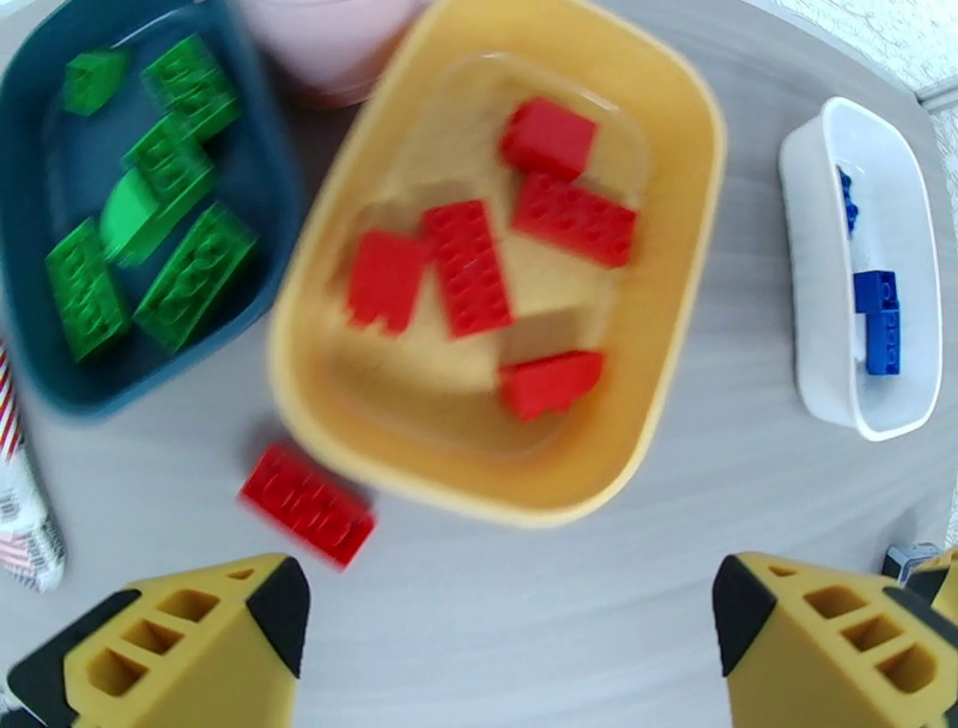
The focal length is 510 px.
what's the forward distance to the yellow tray located at (404, 413) from the fingertips along the tool axis
Answer in centimeters. Return JSON.
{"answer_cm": 14.7}
Would a 10 cm advance of the TCP along its approach vector fall short of the white tray located at (846, 138)? Return JSON.
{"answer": true}
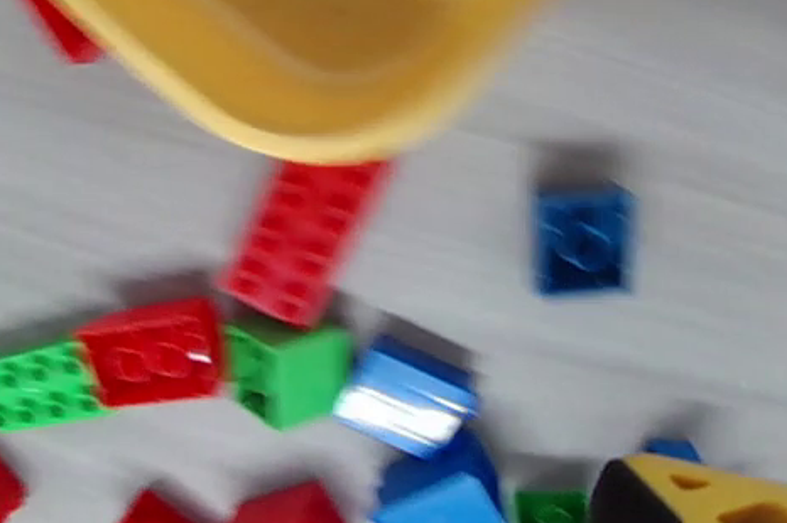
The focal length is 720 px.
what's the forward distance to the green brick located at (41, 387) from the fingertips along the tool axis
Answer in centimeters. Return JSON.
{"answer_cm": 12.8}
Would a 17 cm advance of the TCP along its approach vector fall short of the green lego located at (289, 372)? Return JSON.
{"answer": false}
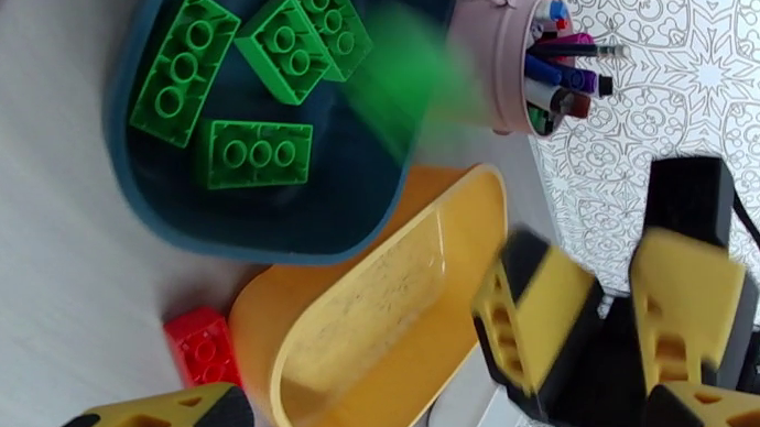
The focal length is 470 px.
what's the forward distance to the pen cup from the fingertips along the tool axis
Answer in centimeters. Return JSON.
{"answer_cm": 20.2}
Would a 8.6 cm advance of the TCP along its approach vector fall short of the yellow tray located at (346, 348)? Return JSON.
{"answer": true}
